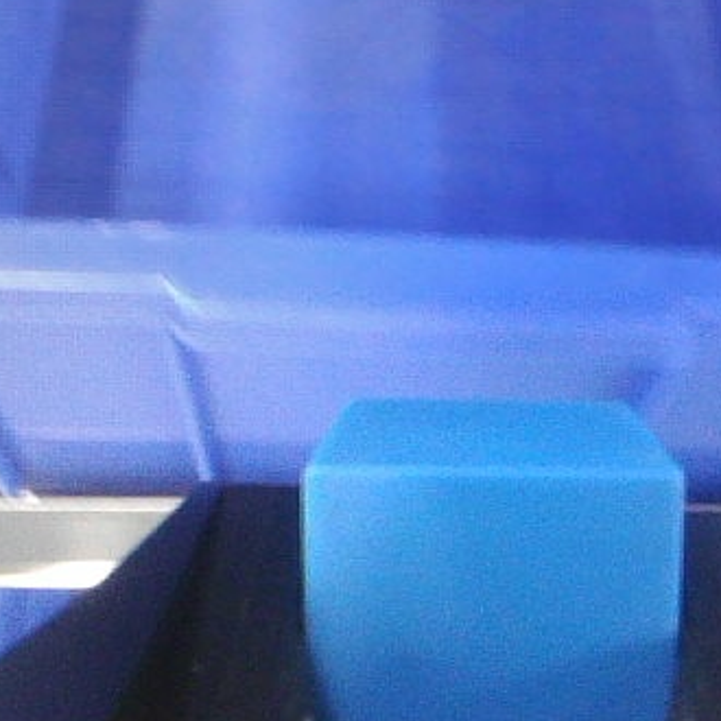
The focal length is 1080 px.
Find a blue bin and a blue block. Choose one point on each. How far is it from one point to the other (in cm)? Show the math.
Blue bin: pixel (700, 149), depth ~ 49.6 cm
Blue block: pixel (492, 542), depth ~ 9.8 cm
Offset across the image ~ 14.9 cm
Depth offset = 49.6 - 9.8 = 39.8 cm
Distance = sqrt(offset across the image**2 + depth offset**2) = sqrt(14.9**2 + 39.8**2) = 42.5 cm
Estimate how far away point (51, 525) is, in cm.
38.5
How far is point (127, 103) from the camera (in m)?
0.469
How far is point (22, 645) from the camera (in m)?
0.083
